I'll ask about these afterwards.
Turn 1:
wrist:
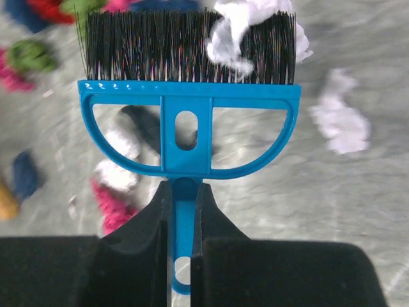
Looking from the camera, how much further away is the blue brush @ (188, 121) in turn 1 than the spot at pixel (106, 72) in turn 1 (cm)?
around 10.4 cm
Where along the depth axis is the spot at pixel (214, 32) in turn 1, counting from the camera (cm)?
around 12.2 cm
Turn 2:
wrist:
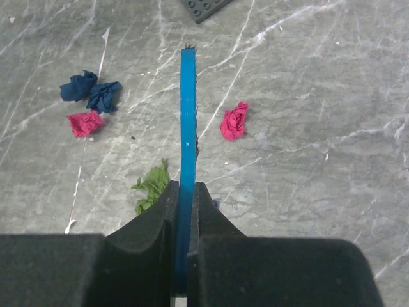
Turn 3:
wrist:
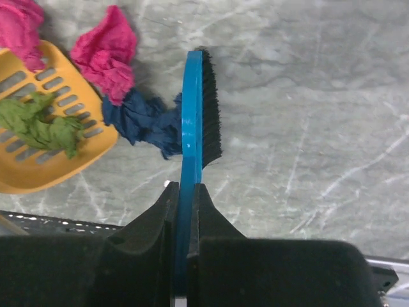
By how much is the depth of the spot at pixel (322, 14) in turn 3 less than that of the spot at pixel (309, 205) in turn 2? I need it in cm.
17.0 cm
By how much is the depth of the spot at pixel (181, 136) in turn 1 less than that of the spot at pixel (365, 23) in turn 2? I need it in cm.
12.5 cm
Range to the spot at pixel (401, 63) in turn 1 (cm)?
around 17.1 cm
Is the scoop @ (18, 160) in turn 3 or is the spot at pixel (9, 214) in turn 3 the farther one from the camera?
the spot at pixel (9, 214) in turn 3
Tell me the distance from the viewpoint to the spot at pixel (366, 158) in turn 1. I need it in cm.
around 19.5 cm
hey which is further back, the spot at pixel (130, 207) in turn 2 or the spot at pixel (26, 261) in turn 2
the spot at pixel (130, 207) in turn 2
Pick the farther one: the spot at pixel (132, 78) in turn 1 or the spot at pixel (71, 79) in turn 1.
the spot at pixel (71, 79) in turn 1
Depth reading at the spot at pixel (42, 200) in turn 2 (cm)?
around 41.0 cm
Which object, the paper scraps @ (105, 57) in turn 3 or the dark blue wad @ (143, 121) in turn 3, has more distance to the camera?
the dark blue wad
